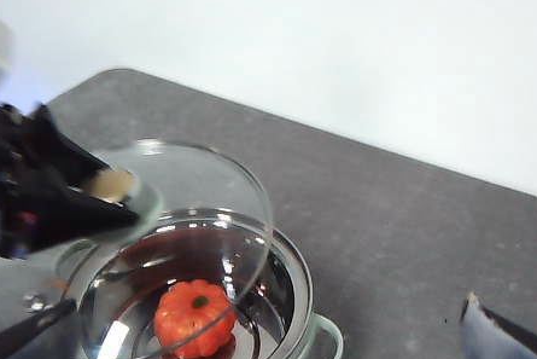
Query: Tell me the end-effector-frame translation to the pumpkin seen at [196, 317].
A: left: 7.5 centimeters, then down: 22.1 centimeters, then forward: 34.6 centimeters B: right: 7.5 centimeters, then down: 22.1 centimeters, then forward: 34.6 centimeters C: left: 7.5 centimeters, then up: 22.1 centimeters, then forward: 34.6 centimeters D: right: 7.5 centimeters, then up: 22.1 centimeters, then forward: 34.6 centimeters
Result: A: left: 7.5 centimeters, then down: 22.1 centimeters, then forward: 34.6 centimeters
